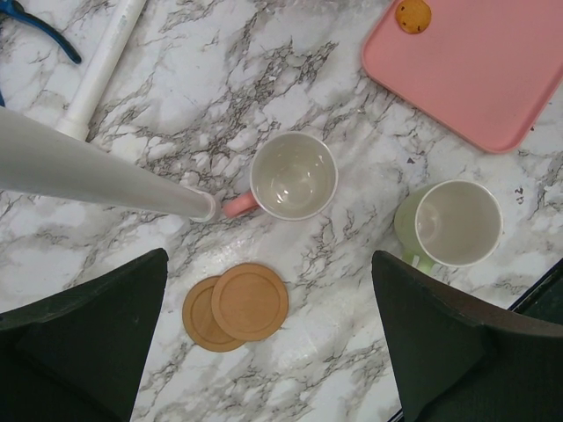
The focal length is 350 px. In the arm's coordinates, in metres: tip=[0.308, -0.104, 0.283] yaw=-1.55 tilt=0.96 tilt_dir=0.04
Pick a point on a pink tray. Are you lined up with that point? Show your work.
Pink tray: pixel (481, 70)
Where the gripper would land, going straight down: (284, 249)
Offset right in the picture ≈ 0.241 m
Offset up in the picture ≈ 0.216 m
Picture right, in the arm's axes = (cos(yaw), sin(yaw)) = (cos(-1.55), sin(-1.55)) = (0.021, -1.000)
Picture up, in the arm's axes = (-sin(yaw), cos(yaw)) = (1.000, 0.021)
Move = offset right × picture right + offset up × picture up = 0.241 × (0.021, -1.000) + 0.216 × (1.000, 0.021) = (0.221, -0.236) m
Goal = tip + move = (0.308, -0.104) + (0.221, -0.236) = (0.529, -0.340) m
Distance to move = √(0.221² + (-0.236)²) = 0.323 m
Lined up (within 0.02 m)? 0.323 ≥ 0.02, so no
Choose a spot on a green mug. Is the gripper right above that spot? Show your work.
Green mug: pixel (449, 223)
Where the gripper would land, going straight down: (284, 249)
Offset right in the picture ≈ 0.188 m
Offset up in the picture ≈ 0.029 m
Picture right, in the arm's axes = (cos(yaw), sin(yaw)) = (cos(-1.55), sin(-1.55)) = (0.021, -1.000)
Picture up, in the arm's axes = (-sin(yaw), cos(yaw)) = (1.000, 0.021)
Move = offset right × picture right + offset up × picture up = 0.188 × (0.021, -1.000) + 0.029 × (1.000, 0.021) = (0.033, -0.187) m
Goal = tip + move = (0.308, -0.104) + (0.033, -0.187) = (0.341, -0.291) m
Distance to move = √(0.033² + (-0.187)²) = 0.190 m
Lined up (within 0.02 m)? 0.190 ≥ 0.02, so no
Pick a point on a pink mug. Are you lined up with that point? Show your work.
Pink mug: pixel (294, 171)
Where the gripper would land, going straight down: (284, 249)
Offset right in the picture ≈ 0.012 m
Offset up in the picture ≈ 0.090 m
Picture right, in the arm's axes = (cos(yaw), sin(yaw)) = (cos(-1.55), sin(-1.55)) = (0.021, -1.000)
Picture up, in the arm's axes = (-sin(yaw), cos(yaw)) = (1.000, 0.021)
Move = offset right × picture right + offset up × picture up = 0.012 × (0.021, -1.000) + 0.090 × (1.000, 0.021) = (0.090, -0.010) m
Goal = tip + move = (0.308, -0.104) + (0.090, -0.010) = (0.398, -0.114) m
Distance to move = √(0.090² + (-0.010)²) = 0.091 m
Lined up (within 0.02 m)? 0.091 ≥ 0.02, so no
